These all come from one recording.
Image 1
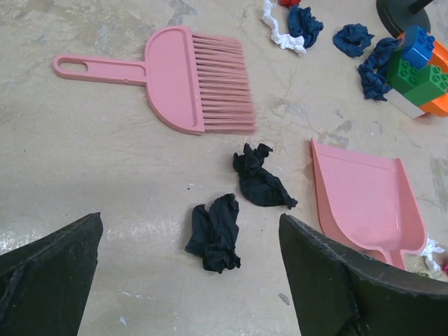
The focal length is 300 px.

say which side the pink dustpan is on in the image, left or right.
right
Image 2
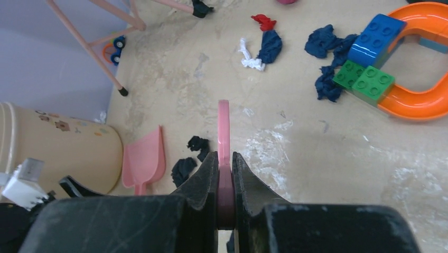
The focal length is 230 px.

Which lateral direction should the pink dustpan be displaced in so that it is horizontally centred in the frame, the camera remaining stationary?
right
